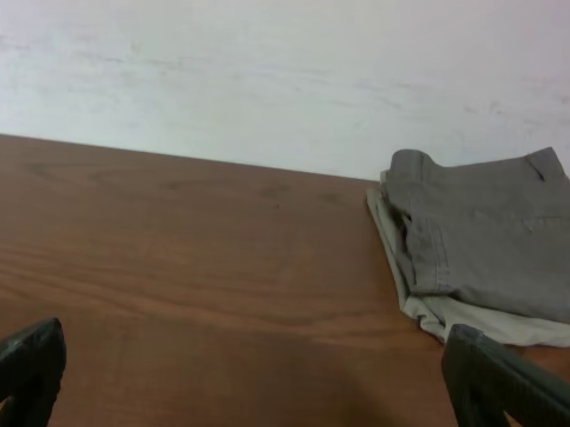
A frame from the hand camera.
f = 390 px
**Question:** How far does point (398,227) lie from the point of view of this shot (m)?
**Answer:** 0.446

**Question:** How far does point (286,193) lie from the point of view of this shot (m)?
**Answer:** 0.546

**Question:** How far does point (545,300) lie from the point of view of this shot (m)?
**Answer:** 0.323

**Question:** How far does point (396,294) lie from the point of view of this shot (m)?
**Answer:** 0.390

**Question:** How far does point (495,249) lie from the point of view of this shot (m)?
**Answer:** 0.350

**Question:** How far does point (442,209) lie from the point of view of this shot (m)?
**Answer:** 0.408

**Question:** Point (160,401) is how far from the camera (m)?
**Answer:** 0.254

